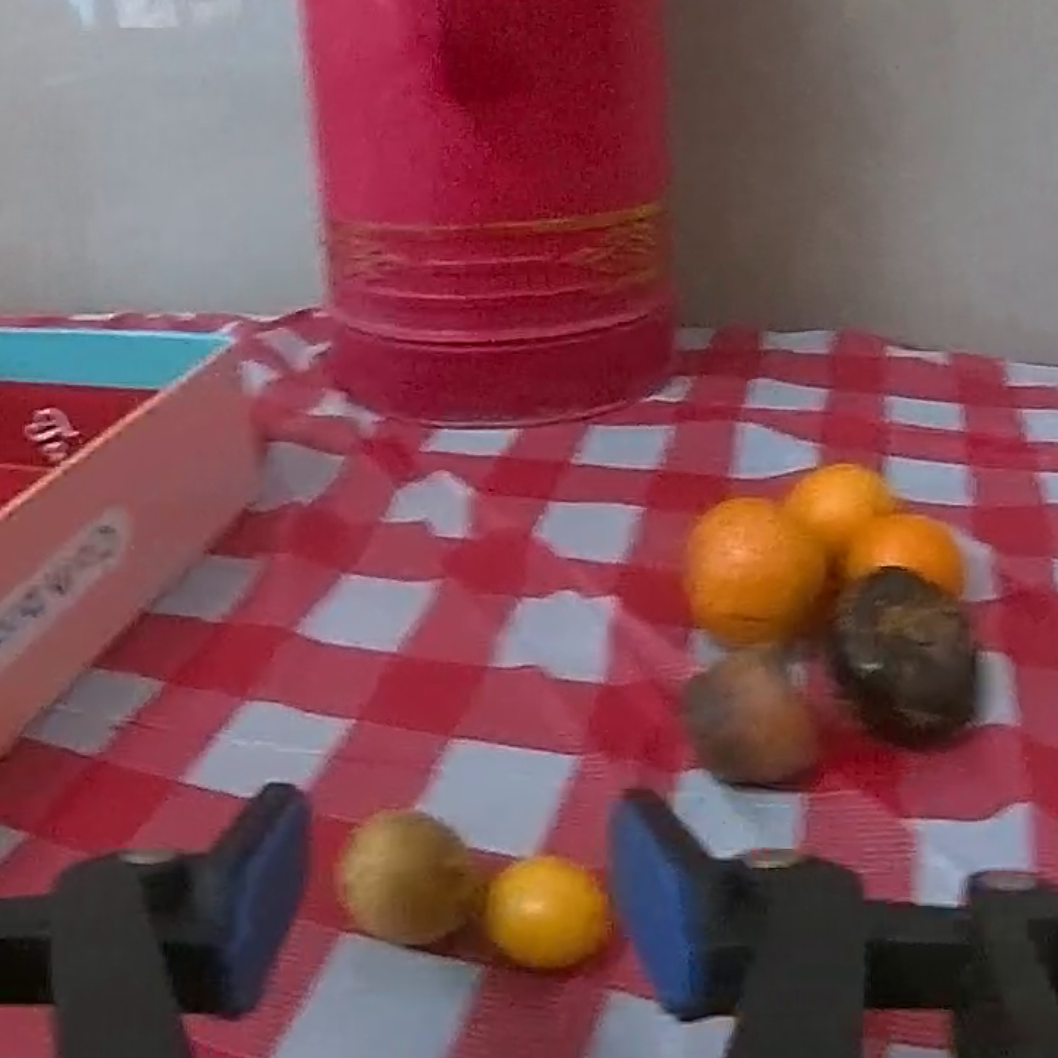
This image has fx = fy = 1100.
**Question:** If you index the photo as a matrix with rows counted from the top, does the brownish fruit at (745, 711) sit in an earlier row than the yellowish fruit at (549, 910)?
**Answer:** yes

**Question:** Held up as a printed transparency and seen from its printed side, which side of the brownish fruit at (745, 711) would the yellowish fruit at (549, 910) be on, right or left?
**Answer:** left

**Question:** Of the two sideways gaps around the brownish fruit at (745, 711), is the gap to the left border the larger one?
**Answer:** yes

